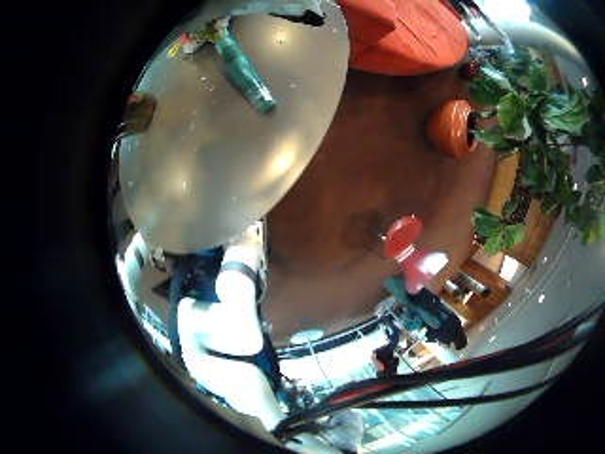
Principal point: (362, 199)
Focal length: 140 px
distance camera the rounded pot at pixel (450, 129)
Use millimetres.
1119 mm.
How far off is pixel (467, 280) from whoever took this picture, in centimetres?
550.9 cm.
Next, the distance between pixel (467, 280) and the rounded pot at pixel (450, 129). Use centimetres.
787.5 cm.
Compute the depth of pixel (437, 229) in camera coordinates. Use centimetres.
256.2 cm.
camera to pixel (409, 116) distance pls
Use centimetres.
131.1 cm.
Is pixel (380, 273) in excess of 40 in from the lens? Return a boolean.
True
